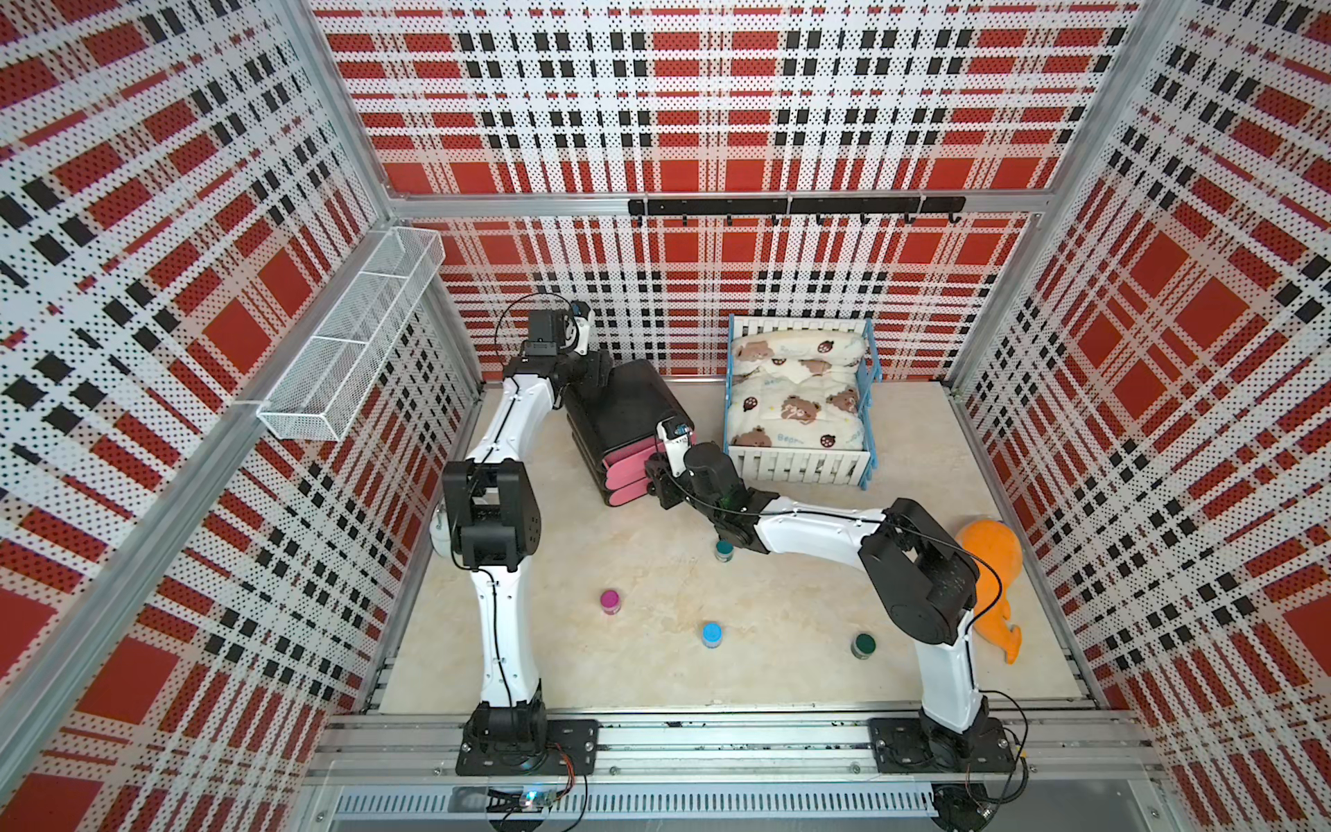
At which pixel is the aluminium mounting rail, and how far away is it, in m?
(411, 747), 0.769 m
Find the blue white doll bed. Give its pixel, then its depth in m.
(802, 393), 1.085 m
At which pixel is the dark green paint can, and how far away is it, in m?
(864, 646), 0.818 m
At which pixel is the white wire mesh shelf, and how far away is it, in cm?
(321, 392), 70.8 cm
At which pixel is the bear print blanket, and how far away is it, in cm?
(791, 387), 110.3 cm
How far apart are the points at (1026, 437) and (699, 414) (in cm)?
67.4
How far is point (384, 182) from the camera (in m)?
0.88
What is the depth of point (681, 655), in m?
0.84
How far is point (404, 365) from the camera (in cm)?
99.5
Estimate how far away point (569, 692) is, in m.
0.80
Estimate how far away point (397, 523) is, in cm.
96.7
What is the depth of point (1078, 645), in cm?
89.1
